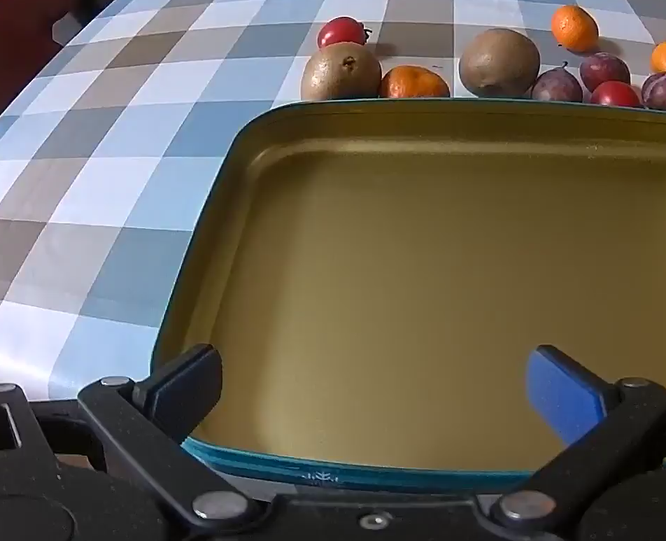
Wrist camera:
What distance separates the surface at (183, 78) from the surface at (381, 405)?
~0.323 m

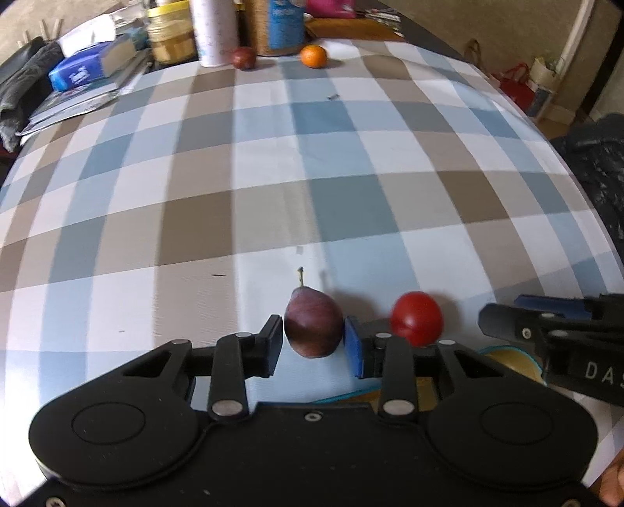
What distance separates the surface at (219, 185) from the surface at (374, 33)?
~0.448 m

